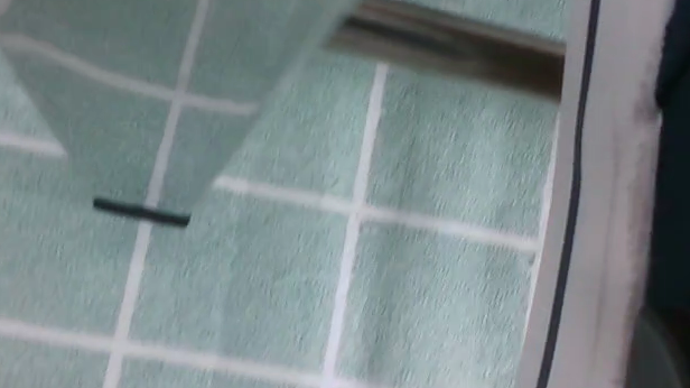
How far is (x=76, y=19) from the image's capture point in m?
0.231

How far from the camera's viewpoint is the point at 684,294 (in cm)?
11.4

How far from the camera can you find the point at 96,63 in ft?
0.759

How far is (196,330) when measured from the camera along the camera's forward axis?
0.761 ft

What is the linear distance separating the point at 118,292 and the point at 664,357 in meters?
0.150

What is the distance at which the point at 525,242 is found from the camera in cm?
24.9

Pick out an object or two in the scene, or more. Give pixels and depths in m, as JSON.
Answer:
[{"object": "rack bar", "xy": [450, 44], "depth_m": 0.248}]

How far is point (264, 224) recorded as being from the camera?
237 millimetres

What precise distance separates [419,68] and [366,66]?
1.3 cm

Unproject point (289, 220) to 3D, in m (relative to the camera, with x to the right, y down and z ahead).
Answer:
(-0.013, 0.006, 0.238)

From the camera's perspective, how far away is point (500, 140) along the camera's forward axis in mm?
249

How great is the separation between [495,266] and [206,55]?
0.086m

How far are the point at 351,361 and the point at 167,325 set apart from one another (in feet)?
0.142

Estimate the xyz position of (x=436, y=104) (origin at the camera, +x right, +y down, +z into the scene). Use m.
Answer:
(0.022, -0.022, 0.247)

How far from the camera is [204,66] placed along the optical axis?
0.236m
